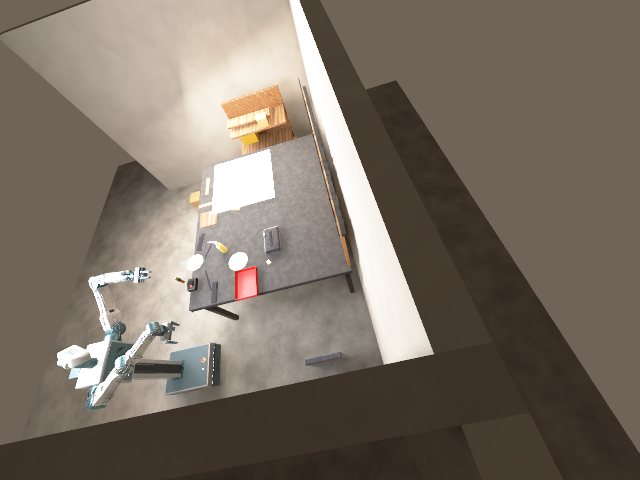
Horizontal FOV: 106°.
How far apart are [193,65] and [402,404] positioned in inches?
155.17

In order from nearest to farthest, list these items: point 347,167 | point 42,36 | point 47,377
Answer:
point 347,167 < point 42,36 < point 47,377

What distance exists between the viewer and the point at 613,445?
6.435 ft

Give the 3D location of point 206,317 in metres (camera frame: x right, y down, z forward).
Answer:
(-1.504, 1.027, 3.205)

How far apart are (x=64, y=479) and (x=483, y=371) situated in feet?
2.508

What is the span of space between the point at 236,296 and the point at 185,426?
196.2cm

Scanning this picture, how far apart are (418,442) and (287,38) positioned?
3907 mm

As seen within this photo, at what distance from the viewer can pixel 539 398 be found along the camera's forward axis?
2.183 meters

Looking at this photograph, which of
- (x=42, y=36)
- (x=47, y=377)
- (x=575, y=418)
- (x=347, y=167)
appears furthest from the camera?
(x=47, y=377)

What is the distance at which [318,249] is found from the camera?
2.409 metres

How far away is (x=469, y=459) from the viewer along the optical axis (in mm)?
371

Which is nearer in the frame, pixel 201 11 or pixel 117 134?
pixel 201 11

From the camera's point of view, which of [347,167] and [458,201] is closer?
[347,167]

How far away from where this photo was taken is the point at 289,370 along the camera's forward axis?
270.2 cm

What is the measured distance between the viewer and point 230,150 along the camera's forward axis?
4.093 metres

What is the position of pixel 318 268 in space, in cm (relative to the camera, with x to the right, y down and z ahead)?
(-1.4, 27.2, 231.1)

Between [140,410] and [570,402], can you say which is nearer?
[570,402]

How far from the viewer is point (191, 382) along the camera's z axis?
8.522 ft

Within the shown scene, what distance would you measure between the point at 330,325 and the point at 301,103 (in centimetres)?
317.7

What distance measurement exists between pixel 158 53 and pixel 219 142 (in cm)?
127.7

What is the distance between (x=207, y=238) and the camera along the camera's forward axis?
2.762 metres

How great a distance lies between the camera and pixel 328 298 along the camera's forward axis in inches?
118.14

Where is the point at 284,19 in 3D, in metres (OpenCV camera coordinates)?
(-0.407, -2.529, 2.775)
